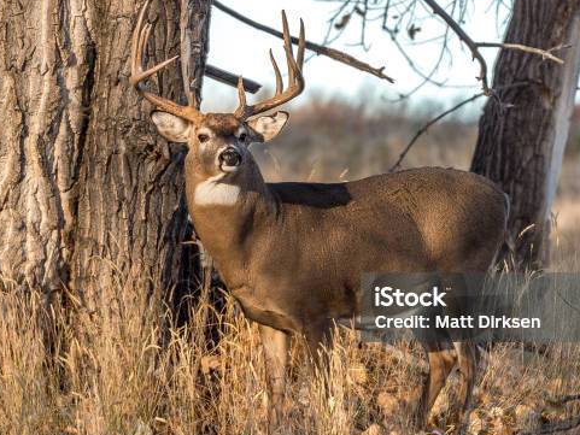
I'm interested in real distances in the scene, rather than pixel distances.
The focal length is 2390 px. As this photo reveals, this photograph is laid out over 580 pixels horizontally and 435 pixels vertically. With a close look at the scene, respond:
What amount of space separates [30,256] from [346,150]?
122 feet

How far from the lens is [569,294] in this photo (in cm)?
1578

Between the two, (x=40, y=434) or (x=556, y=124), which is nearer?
(x=40, y=434)

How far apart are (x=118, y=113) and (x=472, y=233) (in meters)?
2.14

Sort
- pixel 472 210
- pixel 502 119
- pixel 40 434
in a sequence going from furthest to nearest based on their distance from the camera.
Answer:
pixel 502 119 > pixel 472 210 > pixel 40 434

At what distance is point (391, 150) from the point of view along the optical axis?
163ft

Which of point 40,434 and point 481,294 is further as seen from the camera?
point 481,294

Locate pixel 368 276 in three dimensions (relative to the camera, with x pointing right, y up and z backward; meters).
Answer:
(0.43, -0.33, -13.15)

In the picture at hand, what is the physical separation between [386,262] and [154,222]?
136 centimetres

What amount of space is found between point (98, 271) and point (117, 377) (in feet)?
4.81

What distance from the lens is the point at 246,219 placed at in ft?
41.1

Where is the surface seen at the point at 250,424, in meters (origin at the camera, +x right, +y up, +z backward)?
(-0.20, -1.06, -12.21)

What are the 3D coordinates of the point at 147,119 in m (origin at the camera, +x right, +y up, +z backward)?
(-0.80, 0.55, -13.37)

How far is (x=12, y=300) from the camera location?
1268 centimetres

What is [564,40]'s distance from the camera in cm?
1872

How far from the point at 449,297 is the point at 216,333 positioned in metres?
1.62

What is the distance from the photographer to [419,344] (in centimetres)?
1482

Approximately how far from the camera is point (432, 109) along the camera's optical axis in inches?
2190

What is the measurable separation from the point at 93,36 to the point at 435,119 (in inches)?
173

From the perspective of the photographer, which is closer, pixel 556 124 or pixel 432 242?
pixel 432 242

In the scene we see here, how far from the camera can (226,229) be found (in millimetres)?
12454

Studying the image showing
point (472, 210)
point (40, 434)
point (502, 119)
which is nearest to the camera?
point (40, 434)

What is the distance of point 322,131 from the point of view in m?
55.2
